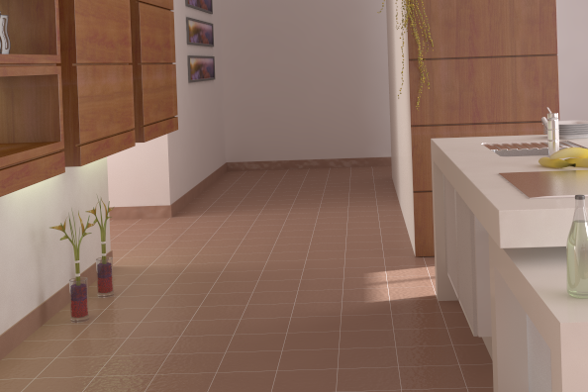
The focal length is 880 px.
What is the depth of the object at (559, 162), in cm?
313.2
